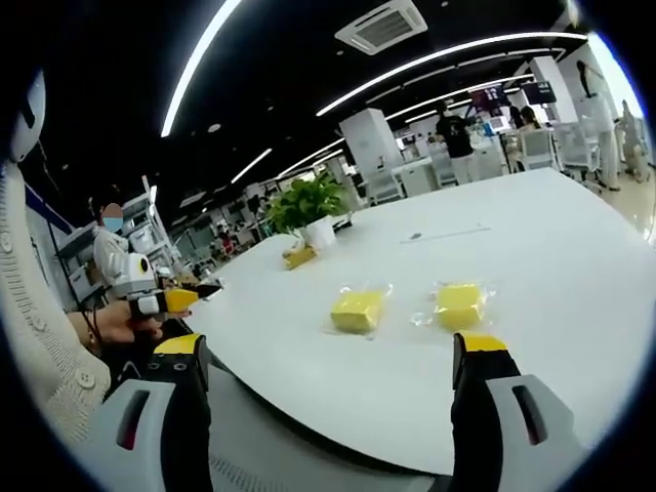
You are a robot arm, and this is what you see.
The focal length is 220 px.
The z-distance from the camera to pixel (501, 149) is 2.38 m.
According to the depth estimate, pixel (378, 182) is 3.55 m from the camera.
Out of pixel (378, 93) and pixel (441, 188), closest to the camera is pixel (441, 188).
